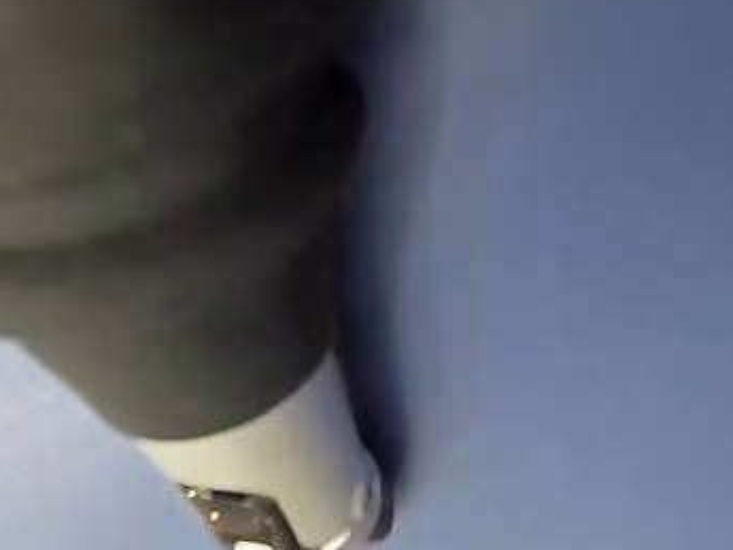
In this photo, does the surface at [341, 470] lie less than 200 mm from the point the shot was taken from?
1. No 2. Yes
2

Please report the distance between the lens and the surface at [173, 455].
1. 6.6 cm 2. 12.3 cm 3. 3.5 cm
1

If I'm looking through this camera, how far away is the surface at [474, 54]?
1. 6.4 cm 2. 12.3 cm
1

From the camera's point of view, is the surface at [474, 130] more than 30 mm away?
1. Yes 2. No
1

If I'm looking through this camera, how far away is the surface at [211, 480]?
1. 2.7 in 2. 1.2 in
1

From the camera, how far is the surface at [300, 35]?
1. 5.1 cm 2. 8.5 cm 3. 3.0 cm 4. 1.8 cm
1

